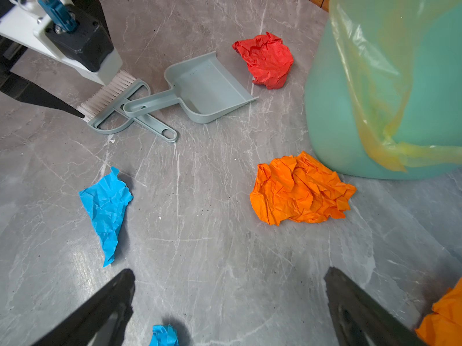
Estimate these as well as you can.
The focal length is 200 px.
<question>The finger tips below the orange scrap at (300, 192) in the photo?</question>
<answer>Yes.</answer>
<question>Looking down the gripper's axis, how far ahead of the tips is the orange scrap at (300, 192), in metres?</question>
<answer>Close to 0.14 m.</answer>
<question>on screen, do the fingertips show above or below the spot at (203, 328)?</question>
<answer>In the image, the fingertips are above the spot at (203, 328).</answer>
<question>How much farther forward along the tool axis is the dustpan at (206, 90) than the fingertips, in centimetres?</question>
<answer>29 cm or so.</answer>
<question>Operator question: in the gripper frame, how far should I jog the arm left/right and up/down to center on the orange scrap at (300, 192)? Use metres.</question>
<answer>Shift 0.09 m right and 0.05 m down.</answer>
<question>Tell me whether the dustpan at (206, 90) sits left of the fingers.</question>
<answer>Yes.</answer>
